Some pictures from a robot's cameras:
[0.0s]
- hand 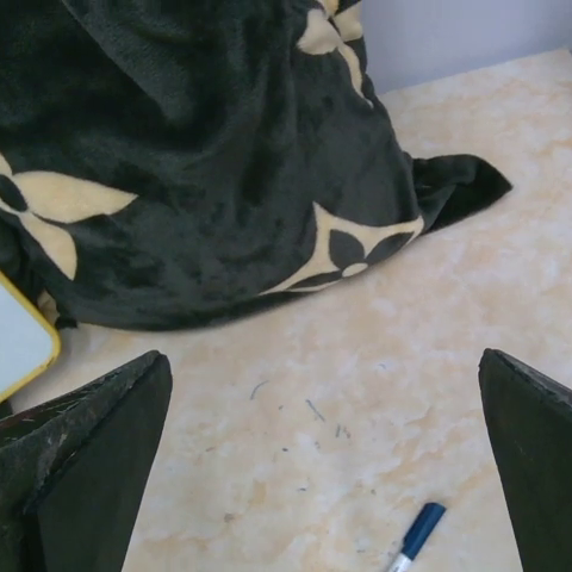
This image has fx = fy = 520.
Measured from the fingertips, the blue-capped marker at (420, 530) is 258 mm away.
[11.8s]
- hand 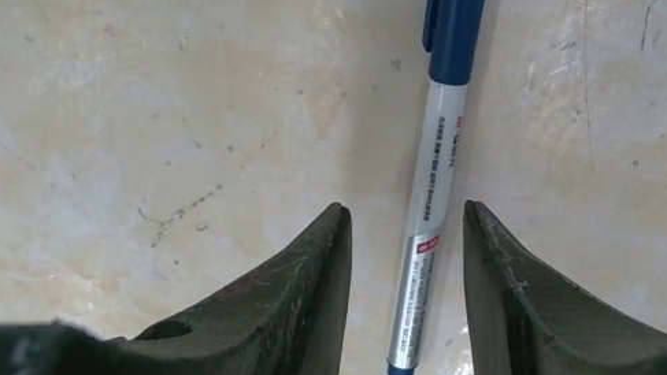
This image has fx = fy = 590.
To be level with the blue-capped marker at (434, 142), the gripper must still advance 21 mm.
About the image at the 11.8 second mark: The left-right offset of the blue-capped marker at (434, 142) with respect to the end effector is 7 mm to the right.
